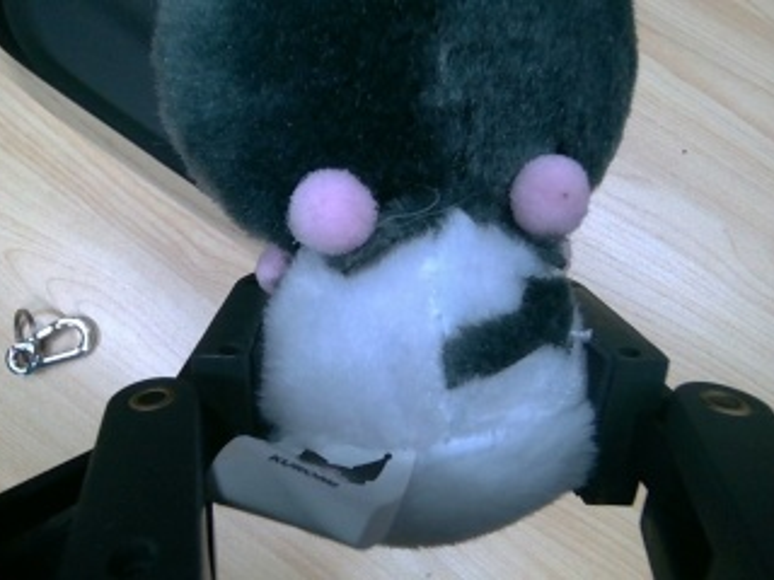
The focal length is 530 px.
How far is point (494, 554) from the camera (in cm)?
26.8
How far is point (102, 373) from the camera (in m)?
0.287
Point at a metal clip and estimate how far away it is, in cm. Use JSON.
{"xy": [27, 356], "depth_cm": 28.8}
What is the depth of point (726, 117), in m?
0.269
